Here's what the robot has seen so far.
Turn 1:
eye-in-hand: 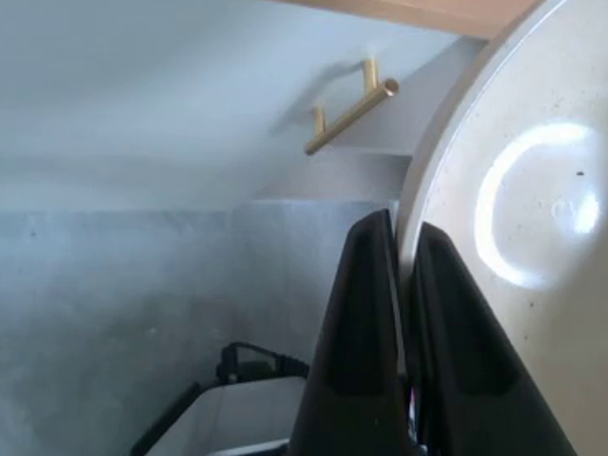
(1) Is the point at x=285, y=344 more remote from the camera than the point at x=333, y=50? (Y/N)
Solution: Y.
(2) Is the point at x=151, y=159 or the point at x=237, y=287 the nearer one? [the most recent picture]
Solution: The point at x=151, y=159.
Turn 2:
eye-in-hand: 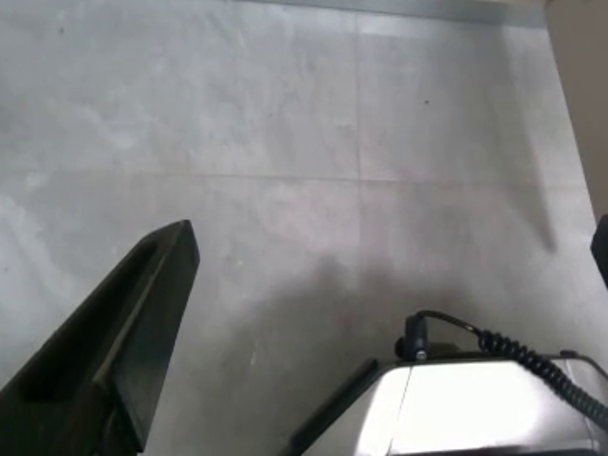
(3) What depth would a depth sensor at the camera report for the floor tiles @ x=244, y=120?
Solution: 0.822 metres.
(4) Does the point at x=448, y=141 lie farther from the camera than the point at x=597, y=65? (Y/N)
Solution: Y.
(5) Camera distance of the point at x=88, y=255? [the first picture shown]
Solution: 0.937 metres.
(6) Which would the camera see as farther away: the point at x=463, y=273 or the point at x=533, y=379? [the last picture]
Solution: The point at x=463, y=273.
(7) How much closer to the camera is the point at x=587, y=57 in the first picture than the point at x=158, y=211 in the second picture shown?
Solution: 0.653 metres.
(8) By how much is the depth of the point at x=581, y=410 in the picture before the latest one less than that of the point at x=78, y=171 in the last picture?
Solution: 0.639 metres.
